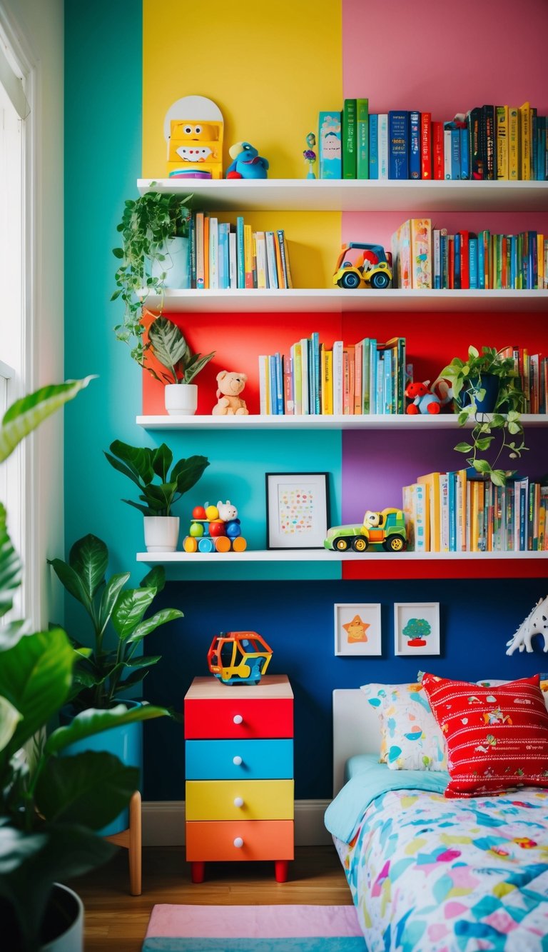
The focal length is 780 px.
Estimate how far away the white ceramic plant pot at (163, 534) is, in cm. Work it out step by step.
Edge pixels: (161, 516), (161, 553)
Real span ≈ 13.4 cm
Span in the image = 553 − 516 = 37 px
Depth = focal length × real span ÷ span in the image = 780 × 13.4 ÷ 37 = 282.5 cm
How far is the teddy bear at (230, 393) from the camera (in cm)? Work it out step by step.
Edge pixels: (229, 371), (229, 415)
Real span ≈ 16.2 cm
Span in the image = 415 − 371 = 44 px
Depth = focal length × real span ÷ span in the image = 780 × 16.2 ÷ 44 = 287.2 cm
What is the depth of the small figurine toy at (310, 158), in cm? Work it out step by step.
Edge pixels: (309, 132), (310, 179)
Real span ≈ 17.1 cm
Span in the image = √((310 − 309)² + (179 − 132)²) = 47 px
Depth = focal length × real span ÷ span in the image = 780 × 17.1 ÷ 47 = 283.8 cm
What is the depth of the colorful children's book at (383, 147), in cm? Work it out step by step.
Edge pixels: (383, 114), (383, 180)
Real span ≈ 24.0 cm
Span in the image = 180 − 114 = 66 px
Depth = focal length × real span ÷ span in the image = 780 × 24.0 ÷ 66 = 283.6 cm
